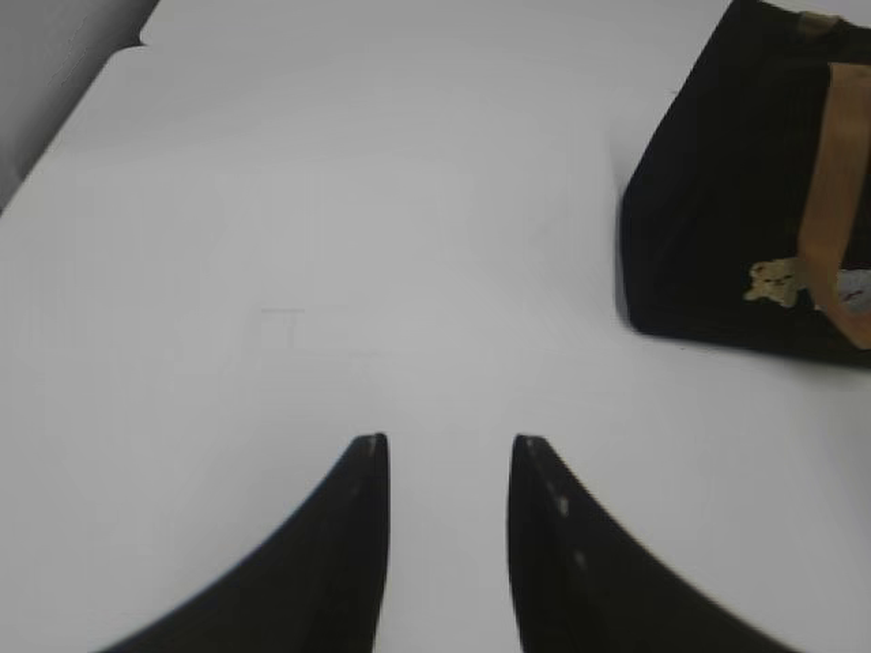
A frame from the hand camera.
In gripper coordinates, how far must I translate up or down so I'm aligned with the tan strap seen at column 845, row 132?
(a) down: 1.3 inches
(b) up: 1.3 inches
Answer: b
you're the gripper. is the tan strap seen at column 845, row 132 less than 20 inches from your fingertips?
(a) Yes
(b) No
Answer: a
